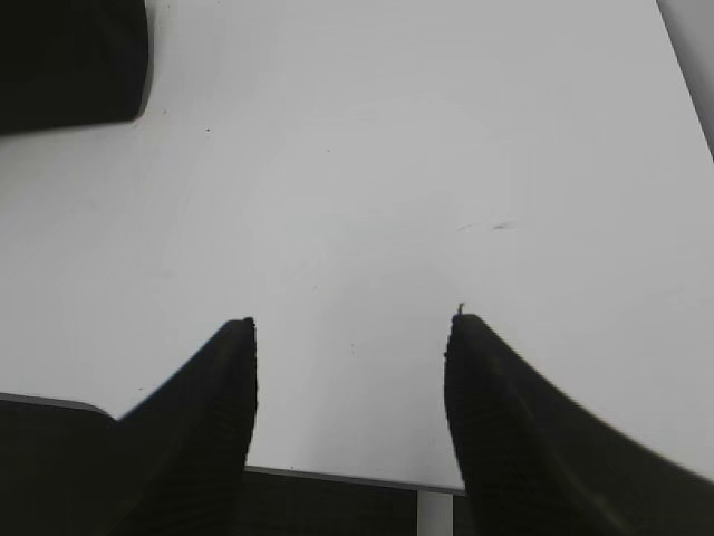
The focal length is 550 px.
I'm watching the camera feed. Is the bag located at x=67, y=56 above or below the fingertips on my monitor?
above

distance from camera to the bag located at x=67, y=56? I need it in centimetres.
38.6 cm

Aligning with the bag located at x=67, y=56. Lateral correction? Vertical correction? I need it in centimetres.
19.5 cm to the left; 3.5 cm up

